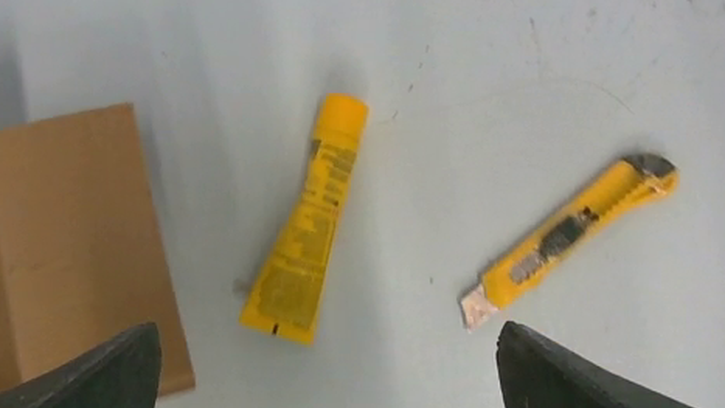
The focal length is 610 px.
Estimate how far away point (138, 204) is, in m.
0.304
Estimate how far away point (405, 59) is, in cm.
38.2
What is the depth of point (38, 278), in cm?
29.7
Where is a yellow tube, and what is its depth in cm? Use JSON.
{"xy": [305, 217], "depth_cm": 35.8}
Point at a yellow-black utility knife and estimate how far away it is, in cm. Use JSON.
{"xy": [572, 236], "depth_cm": 34.9}
